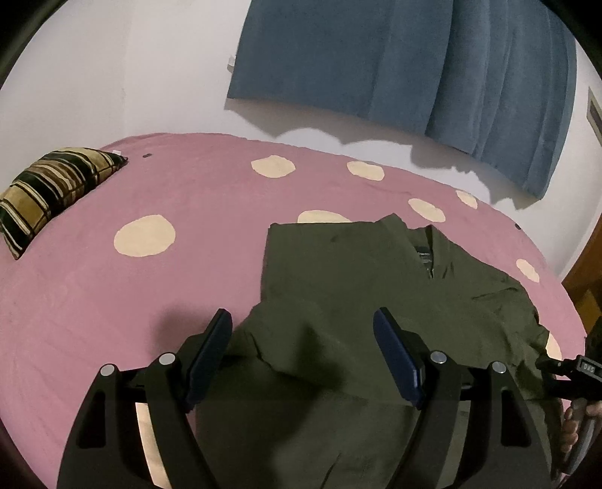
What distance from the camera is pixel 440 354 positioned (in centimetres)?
7.1

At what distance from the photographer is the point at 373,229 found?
1.205 ft

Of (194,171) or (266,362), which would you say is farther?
(194,171)

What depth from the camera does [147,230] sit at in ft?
0.95

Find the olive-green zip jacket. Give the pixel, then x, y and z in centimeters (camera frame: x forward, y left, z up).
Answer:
(350, 285), at (27.5, -5.7, -4.0)

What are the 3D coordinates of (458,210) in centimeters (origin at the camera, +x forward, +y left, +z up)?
(54.5, -43.7, 11.9)

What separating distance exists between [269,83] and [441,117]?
1.916ft

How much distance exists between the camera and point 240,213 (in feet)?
1.20

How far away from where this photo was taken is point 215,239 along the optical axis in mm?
307

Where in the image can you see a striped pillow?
[48,192]

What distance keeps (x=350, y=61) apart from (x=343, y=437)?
82.5cm

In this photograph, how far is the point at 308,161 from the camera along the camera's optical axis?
55.7 centimetres

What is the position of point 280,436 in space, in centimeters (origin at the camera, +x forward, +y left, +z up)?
(13.3, 1.7, -13.8)

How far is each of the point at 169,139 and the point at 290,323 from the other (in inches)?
26.94

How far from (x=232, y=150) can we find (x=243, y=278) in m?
0.42

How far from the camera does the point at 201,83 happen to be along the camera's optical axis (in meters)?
0.64

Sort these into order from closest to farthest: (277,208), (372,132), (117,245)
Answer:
(117,245) < (277,208) < (372,132)

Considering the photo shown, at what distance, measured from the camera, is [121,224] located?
11.30 inches

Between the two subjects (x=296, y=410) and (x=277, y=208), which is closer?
(x=296, y=410)
